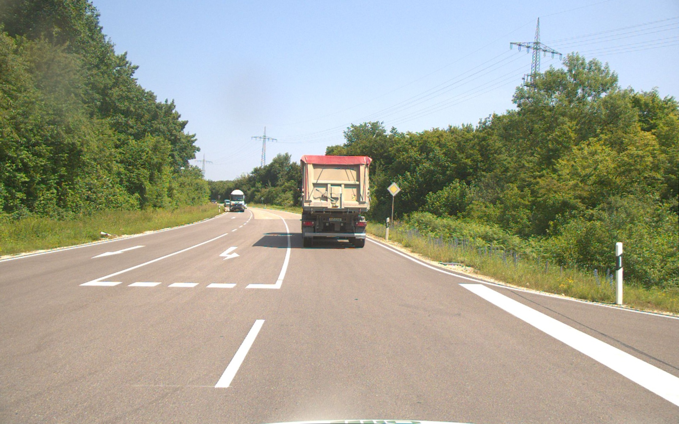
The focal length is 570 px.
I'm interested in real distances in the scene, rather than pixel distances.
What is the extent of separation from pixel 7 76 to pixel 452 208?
89.4ft

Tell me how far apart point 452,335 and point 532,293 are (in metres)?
4.54

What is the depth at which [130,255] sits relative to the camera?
699 inches

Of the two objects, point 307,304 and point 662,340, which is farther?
point 307,304

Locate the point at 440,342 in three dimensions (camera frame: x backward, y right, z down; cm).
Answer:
(-696, 116, 155)

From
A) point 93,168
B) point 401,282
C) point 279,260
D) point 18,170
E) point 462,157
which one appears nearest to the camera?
point 401,282

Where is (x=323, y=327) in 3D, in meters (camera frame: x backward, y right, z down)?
(-7.64, -0.30, 1.52)

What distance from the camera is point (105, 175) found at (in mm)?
39111

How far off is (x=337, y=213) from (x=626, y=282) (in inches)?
466

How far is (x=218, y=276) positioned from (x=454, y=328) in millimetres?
6789

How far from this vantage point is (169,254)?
1813cm

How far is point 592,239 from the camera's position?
1706 cm

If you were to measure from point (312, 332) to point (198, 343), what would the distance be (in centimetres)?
146

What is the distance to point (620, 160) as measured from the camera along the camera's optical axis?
23794mm

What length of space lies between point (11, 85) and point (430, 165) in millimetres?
33393

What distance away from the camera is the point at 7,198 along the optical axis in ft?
76.9

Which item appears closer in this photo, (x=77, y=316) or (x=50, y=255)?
(x=77, y=316)

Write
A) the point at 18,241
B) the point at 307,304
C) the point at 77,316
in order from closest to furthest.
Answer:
the point at 77,316
the point at 307,304
the point at 18,241

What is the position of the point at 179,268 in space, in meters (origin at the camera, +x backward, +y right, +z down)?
(-14.22, -4.12, 1.43)

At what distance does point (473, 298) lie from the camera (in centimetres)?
1035

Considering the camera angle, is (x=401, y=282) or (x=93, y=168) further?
(x=93, y=168)

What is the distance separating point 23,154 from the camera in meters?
24.7

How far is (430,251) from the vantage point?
2000 cm
